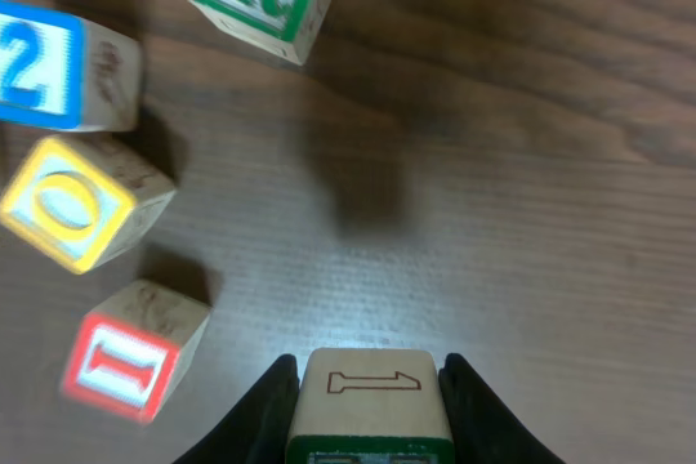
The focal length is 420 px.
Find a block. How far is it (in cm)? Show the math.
Location: (85, 197)
Edge pixels: (46, 254), (121, 145)
Size in the image = sqrt((121 - 46)^2 + (254 - 145)^2) = 132 px
Actual size ≈ 4.0 cm
Depth = focal length * actual size / size in the image = 420 * 4.0 / 132 = 12.7 cm
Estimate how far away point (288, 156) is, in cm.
14.5
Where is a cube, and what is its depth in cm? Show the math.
Location: (143, 329)
Edge pixels: (108, 409), (160, 286)
Size in the image = sqrt((160 - 108)^2 + (409 - 286)^2) = 134 px
Actual size ≈ 4.2 cm
Depth = focal length * actual size / size in the image = 420 * 4.2 / 134 = 13.2 cm
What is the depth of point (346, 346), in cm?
16.3
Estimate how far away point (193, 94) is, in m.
0.140
